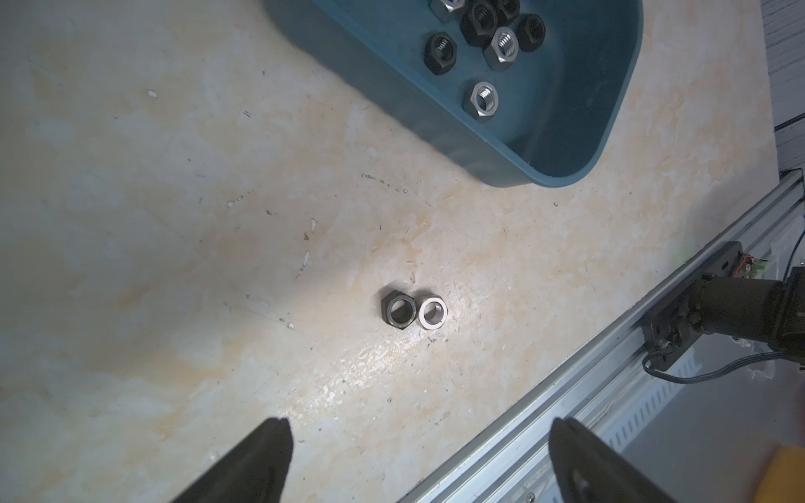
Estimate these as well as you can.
Q: Before grasping the silver nut @ (501,51), what lateral and vertical alignment move is needed?
A: Right 7.1cm / up 13.0cm.
Q: What move in the plane at right angles to the fingers makes the tool tip face the black nut @ (440,49) head-on?
A: Right 2.1cm / up 12.7cm.
Q: How much approach distance remains between the fingertips and the black nut @ (440,49)?
A: 18.5cm.
